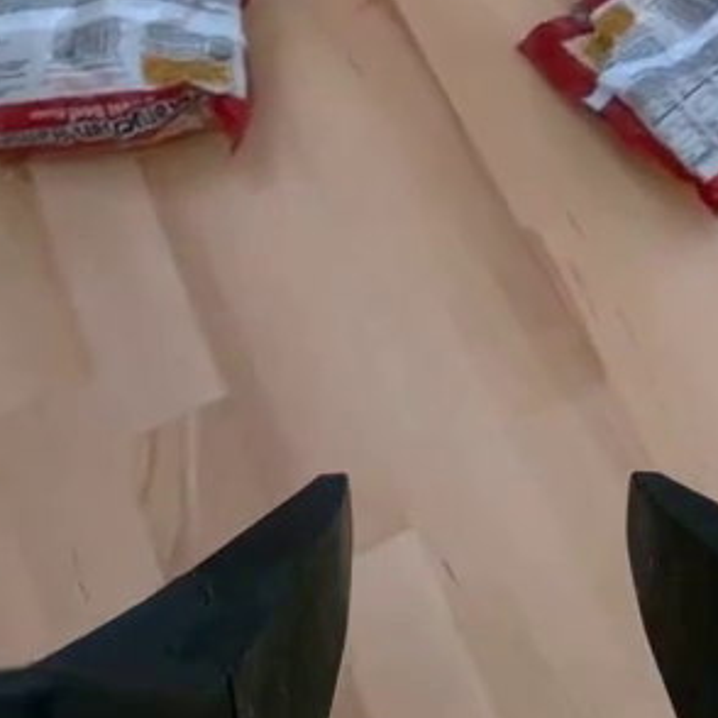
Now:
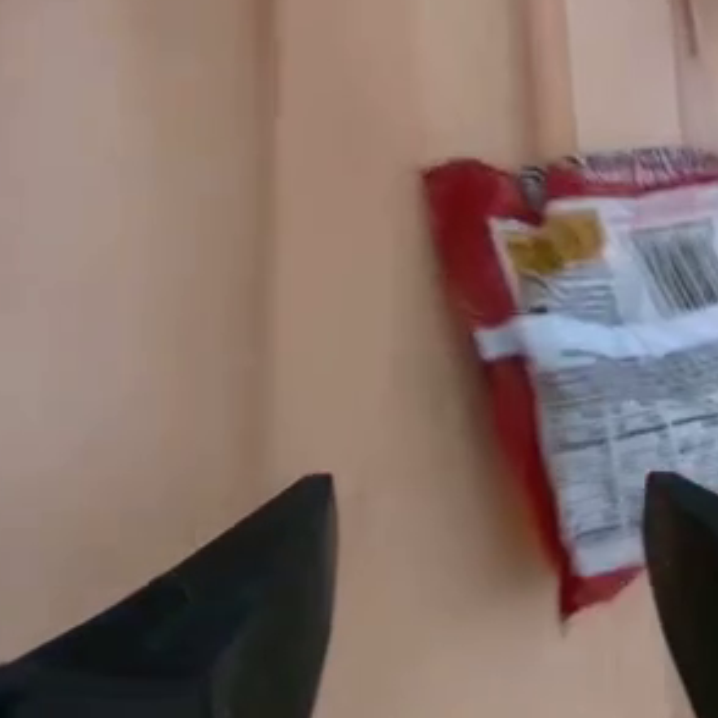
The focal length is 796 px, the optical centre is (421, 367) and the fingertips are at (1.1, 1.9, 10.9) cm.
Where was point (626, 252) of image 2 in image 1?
[652, 12]
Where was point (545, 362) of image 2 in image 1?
[624, 87]
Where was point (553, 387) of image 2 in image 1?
[634, 96]
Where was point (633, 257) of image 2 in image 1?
[658, 12]
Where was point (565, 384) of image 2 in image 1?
[639, 90]
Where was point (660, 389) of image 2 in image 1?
[704, 66]
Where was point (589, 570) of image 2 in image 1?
[712, 174]
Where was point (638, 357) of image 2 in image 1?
[684, 59]
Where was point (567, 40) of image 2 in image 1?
out of view
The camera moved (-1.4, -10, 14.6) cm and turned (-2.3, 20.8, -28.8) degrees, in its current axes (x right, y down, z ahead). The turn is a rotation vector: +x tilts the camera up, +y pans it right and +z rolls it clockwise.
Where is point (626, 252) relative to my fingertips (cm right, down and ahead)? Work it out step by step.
Same point in image 1: (652, 12)
Lens distortion: small
Without the rotation = (652, 12) rotated by (2.3, -20.8, 28.8) degrees = (510, 80)
Parallax in y = 80 - 252 = -172 px
Pixels from centre = 80 - 367 = -287 px
Depth = (focal length * move down - pixels from centre * move ahead) / parallax = (796 * (-10) - (-287) * 14.6) / (-172) = (-7960 - (-4190.2)) / (-172) = -3769.8 / (-172) = 21.9 cm
Right of the camera = (x - centre x) * depth / focal length = (626 - 421) * 21.9 / 796 = 5.6 cm
Down from the camera = (y - centre y) * depth / focal length = (252 - 367) * 21.9 / 796 = -3.2 cm
Offset = (right, down, depth) - fingertips = (5.6, -3.2, 21.9) - (1.1, 1.9, 10.9) = (4.5, -5.1, 11.0) cm
Between the fingers? no
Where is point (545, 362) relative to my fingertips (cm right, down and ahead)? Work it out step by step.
Same point in image 1: (624, 87)
Lens distortion: small
Without the rotation = (624, 87) rotated by (2.3, -20.8, 28.8) degrees = (456, 126)
Parallax in y = 126 - 362 = -236 px
Pixels from centre = 126 - 367 = -241 px
Depth = (focal length * move down - pixels from centre * move ahead) / parallax = (796 * (-10) - (-241) * 14.6) / (-236) = (-7960 - (-3518.6)) / (-236) = -4441.4 / (-236) = 18.8 cm
Right of the camera = (x - centre x) * depth / focal length = (545 - 421) * 18.8 / 796 = 2.9 cm
Down from the camera = (y - centre y) * depth / focal length = (362 - 367) * 18.8 / 796 = -0.1 cm
Offset = (right, down, depth) - fingertips = (2.9, -0.1, 18.8) - (1.1, 1.9, 10.9) = (1.8, -2.0, 7.9) cm
Between the fingers? no
